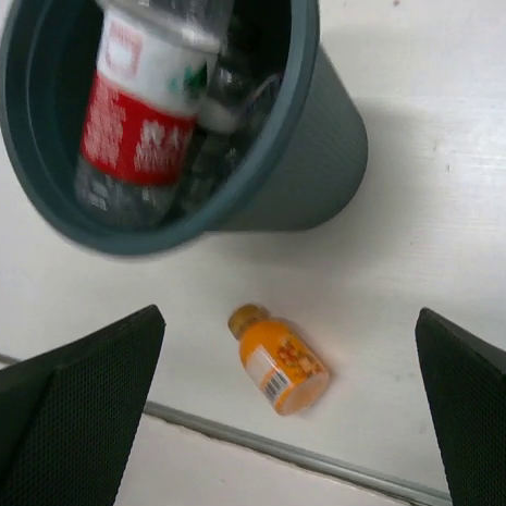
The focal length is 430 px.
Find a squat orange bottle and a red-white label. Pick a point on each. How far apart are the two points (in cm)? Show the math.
Squat orange bottle: pixel (285, 369), depth ≈ 40.0 cm
Red-white label: pixel (143, 109), depth ≈ 23.8 cm
Offset in the image plane ≈ 19.8 cm
Depth offset = 40.0 − 23.8 = 16.2 cm
Total distance = √(offset in the image plane² + depth offset²) = √(19.8² + 16.2²) = 25.6 cm
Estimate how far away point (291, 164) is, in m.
0.269
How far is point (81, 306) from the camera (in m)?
0.602
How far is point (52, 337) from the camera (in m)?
0.625
